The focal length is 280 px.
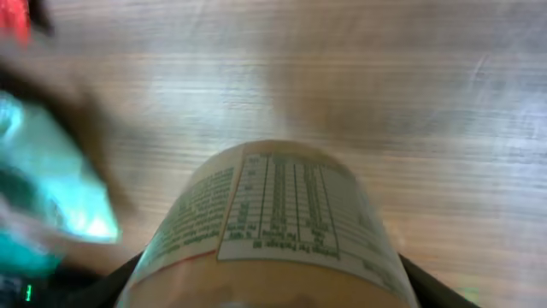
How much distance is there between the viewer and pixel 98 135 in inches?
6.31

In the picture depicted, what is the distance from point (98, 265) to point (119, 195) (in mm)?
183

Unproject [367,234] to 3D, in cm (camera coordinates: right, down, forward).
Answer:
(2.2, 1.9, 6.3)

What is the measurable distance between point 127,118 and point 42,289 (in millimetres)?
325

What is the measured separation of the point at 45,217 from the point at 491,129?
10.04 inches

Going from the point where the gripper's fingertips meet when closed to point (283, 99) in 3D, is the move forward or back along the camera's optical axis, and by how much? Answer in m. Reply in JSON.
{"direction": "forward", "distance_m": 0.021}

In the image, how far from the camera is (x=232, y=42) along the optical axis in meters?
0.105

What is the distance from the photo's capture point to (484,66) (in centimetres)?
9.0

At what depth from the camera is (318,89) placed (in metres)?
0.109

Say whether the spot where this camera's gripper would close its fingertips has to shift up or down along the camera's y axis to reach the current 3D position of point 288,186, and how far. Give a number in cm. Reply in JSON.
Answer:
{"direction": "up", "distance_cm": 2.7}

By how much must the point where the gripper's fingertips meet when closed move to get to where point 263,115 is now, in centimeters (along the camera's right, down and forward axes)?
(-0.3, -5.1, 2.9)

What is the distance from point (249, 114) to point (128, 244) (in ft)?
0.686

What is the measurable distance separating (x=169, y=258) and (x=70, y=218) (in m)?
0.168

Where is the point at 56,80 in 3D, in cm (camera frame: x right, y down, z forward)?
(-10.9, -3.7, 13.9)

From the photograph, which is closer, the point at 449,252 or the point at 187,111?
the point at 187,111

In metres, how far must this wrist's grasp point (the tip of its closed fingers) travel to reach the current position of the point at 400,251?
0.110

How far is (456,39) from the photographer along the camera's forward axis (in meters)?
0.087

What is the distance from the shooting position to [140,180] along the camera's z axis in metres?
0.182

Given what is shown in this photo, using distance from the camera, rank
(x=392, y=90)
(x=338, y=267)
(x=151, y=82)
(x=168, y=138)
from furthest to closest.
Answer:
(x=168, y=138) > (x=151, y=82) > (x=392, y=90) > (x=338, y=267)

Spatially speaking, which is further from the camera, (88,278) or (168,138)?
(88,278)

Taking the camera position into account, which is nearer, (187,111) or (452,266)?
(187,111)

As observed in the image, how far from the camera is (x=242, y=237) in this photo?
0.053 metres

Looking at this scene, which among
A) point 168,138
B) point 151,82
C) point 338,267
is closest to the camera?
point 338,267

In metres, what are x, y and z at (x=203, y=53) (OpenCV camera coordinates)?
(-0.027, -0.040, 0.110)

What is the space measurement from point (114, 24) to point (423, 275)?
137 mm

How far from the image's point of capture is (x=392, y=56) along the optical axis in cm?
9.4

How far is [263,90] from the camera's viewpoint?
115mm
